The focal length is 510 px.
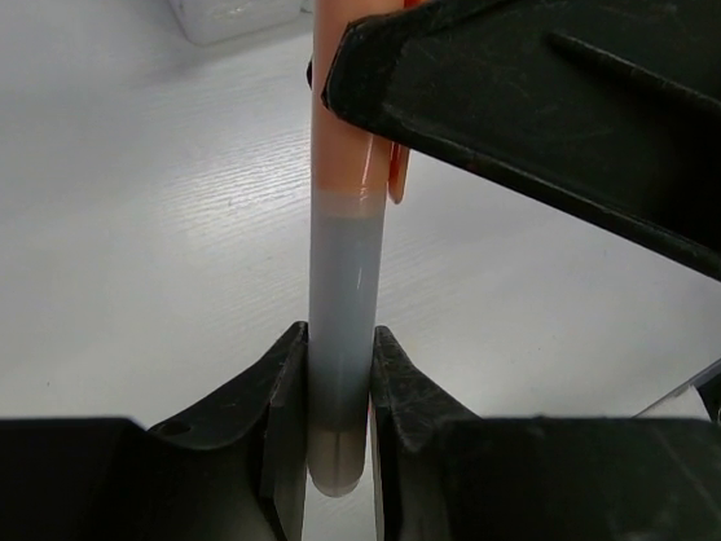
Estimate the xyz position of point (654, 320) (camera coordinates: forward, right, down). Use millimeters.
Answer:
(471, 276, 47)

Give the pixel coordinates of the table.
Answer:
[113,219]

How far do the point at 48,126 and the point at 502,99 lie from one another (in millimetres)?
337

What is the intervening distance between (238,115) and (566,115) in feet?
1.057

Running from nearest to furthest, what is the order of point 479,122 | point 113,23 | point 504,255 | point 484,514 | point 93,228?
point 484,514
point 479,122
point 93,228
point 113,23
point 504,255

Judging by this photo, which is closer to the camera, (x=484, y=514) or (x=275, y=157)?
(x=484, y=514)

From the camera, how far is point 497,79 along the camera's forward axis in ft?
0.268

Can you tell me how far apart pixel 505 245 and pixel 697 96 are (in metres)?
0.353

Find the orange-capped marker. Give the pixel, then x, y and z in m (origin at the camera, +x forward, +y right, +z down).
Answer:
[341, 258], at (0.099, -0.004, -0.002)

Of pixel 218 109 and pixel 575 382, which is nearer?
pixel 218 109

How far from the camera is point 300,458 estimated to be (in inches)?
3.09

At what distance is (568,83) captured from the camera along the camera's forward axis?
82mm

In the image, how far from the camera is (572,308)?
17.38 inches

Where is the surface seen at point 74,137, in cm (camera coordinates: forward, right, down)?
(32.9, -18.7, -8.6)

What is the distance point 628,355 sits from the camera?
45.4cm

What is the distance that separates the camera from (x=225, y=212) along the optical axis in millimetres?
354

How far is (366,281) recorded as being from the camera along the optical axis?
102 mm

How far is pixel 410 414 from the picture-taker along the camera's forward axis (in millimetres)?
81
